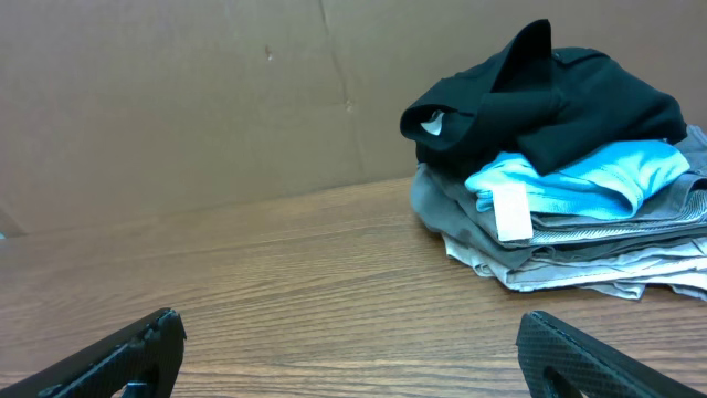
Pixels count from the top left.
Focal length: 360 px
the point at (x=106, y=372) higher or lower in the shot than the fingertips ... lower
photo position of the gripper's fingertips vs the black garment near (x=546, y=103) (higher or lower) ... lower
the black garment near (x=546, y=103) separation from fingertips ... 11.9 in
